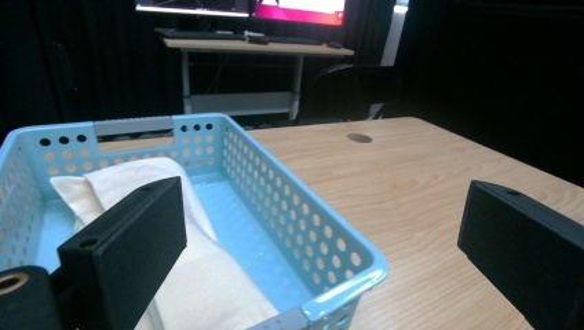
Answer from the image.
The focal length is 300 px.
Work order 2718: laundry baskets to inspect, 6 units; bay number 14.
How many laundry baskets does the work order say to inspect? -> 6 units
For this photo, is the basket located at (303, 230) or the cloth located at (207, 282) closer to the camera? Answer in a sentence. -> Depth-wise, of the basket located at (303, 230) and the cloth located at (207, 282), the nearer is the cloth.
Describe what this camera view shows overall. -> A light blue plastic basket with a folded white cloth inside sits on a wood-grain table, with the gripper's dark jaws on either side. Behind the table is a smaller desk with lit screens above it. The surroundings are dark, with black curtain-like material in the background.
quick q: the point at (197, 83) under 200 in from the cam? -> Yes.
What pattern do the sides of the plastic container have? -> The sides are covered in rows of round holes.
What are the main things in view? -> Basket, white cloth, table, gripper jaws, desk, screens
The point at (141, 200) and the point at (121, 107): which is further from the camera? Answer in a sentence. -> Of the two, the point at (141, 200) and the point at (121, 107), the farther is the point at (121, 107).
